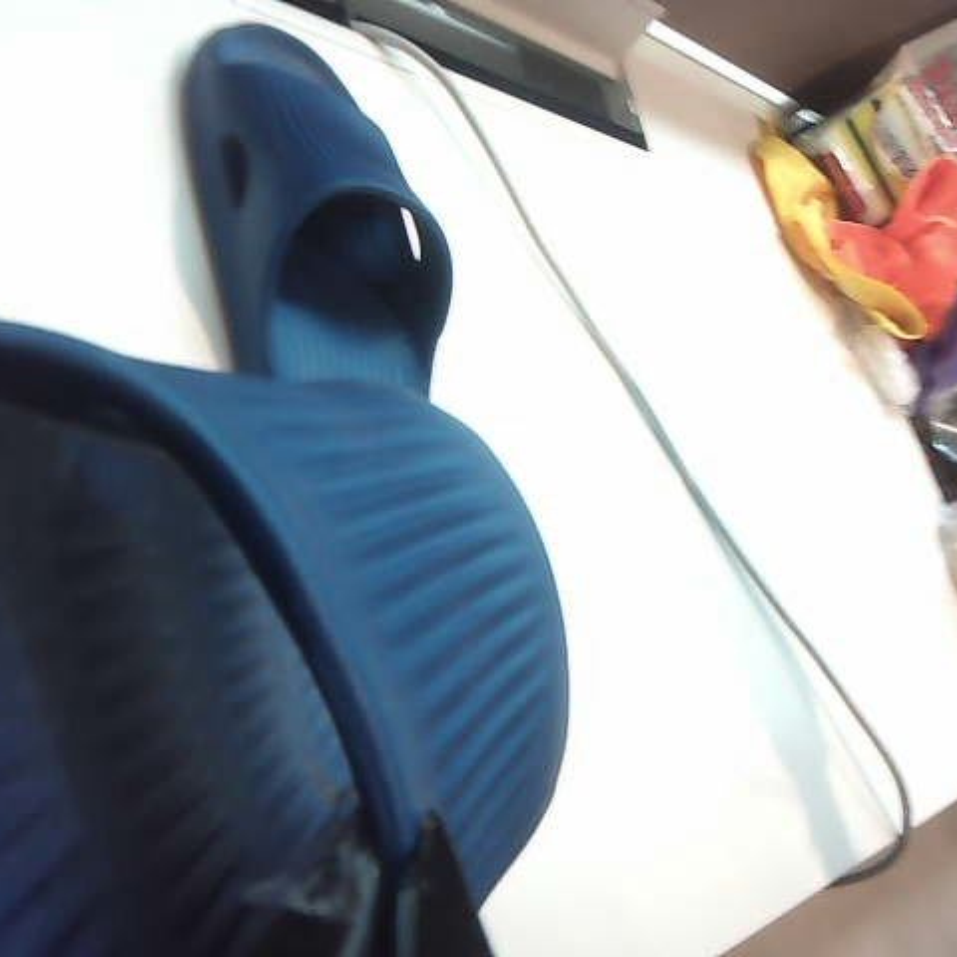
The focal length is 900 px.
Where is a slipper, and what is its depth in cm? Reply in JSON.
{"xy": [327, 250], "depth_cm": 45.4}
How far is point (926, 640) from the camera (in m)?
0.781
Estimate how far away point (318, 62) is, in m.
0.473
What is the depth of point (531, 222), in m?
0.615
